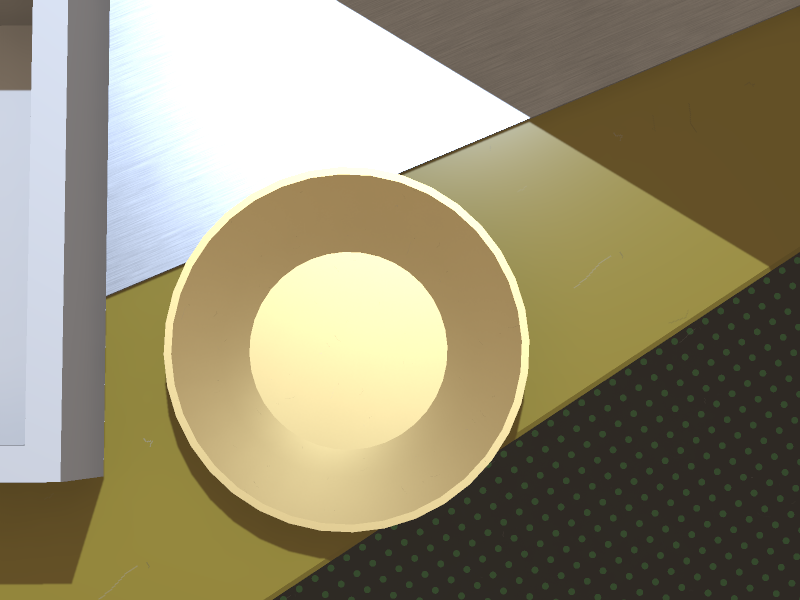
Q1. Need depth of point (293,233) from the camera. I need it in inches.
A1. 23.8 inches

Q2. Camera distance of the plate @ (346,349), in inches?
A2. 23.9 inches

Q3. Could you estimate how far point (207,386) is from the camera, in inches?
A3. 23.4 inches

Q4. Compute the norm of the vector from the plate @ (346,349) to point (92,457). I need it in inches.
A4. 4.3 inches

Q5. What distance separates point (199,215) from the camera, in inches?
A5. 24.1 inches

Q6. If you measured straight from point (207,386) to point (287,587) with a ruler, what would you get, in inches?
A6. 3.5 inches

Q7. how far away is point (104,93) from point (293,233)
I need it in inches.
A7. 3.8 inches

